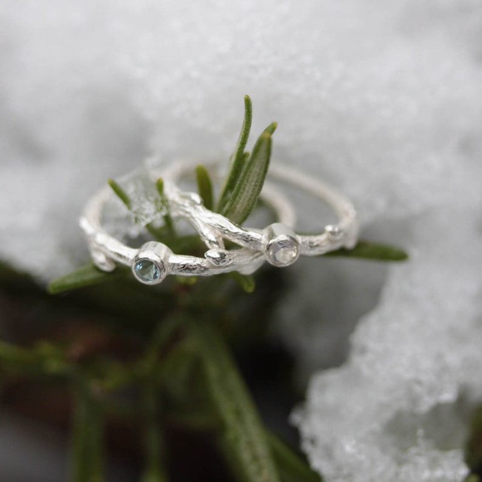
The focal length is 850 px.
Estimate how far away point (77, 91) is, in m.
0.103
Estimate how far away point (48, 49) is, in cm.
10.4
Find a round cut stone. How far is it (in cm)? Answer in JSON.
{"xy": [283, 252], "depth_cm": 8.0}
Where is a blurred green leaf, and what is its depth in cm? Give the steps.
Pixel: (237, 156)
Endpoints: (220, 212), (248, 95)
Size in the image = sqrt((248 - 220)^2 + (212 - 95)^2) = 120 px
Actual size: about 1.1 cm
Distance from the camera = focal length * actual size / size in the image = 850 * 1.1 / 120 = 7.8 cm
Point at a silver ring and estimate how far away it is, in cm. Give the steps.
Pixel: (161, 255)
Endpoints: (88, 242), (294, 220)
Size in the image = sqrt((294 - 88)^2 + (242 - 220)^2) = 207 px
Actual size: about 2.0 cm
Distance from the camera = focal length * actual size / size in the image = 850 * 2.0 / 207 = 8.2 cm
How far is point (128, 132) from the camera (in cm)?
10.4
